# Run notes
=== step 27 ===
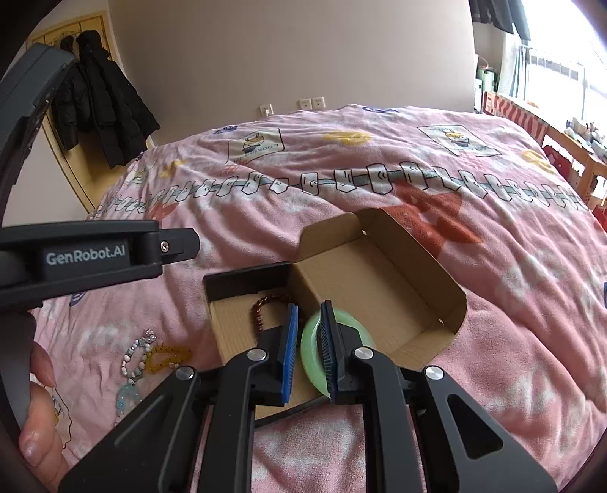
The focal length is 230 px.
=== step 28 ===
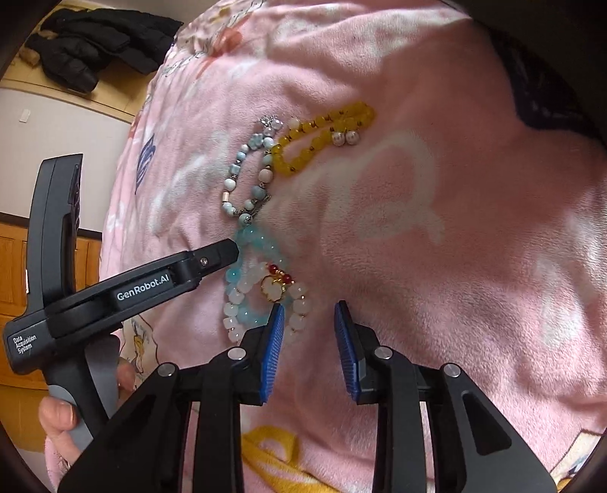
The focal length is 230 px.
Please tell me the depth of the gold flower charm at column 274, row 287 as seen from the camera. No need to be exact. Around 142 millimetres
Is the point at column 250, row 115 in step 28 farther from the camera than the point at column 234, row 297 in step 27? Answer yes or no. No
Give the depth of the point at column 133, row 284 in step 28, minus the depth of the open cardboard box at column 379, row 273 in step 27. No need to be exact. -162 millimetres
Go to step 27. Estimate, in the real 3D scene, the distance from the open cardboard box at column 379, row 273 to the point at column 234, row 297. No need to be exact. Around 163 millimetres
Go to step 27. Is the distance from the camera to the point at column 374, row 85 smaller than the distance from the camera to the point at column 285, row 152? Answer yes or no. No
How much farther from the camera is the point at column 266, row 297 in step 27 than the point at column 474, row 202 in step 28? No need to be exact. 170 millimetres
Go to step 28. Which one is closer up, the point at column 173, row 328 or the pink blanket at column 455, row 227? The pink blanket at column 455, row 227
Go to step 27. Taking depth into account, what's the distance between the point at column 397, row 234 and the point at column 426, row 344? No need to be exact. Around 124 millimetres
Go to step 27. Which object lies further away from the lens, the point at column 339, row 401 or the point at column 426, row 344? The point at column 426, row 344
